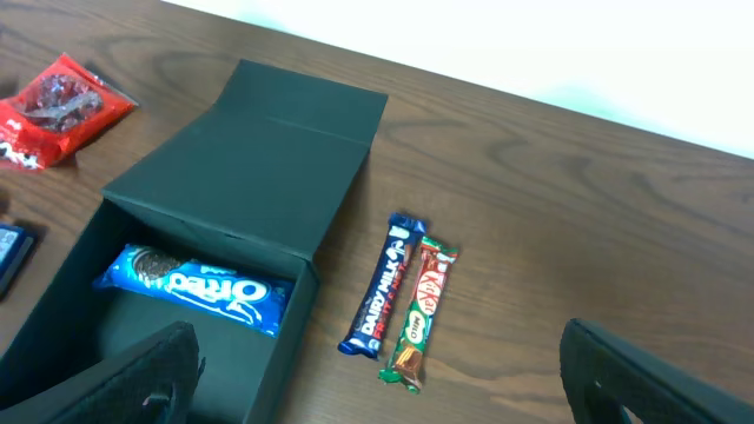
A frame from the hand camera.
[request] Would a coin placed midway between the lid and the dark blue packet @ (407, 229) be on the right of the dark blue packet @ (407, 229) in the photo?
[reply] No.
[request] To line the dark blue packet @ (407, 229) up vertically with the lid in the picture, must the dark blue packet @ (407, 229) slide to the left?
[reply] Yes.
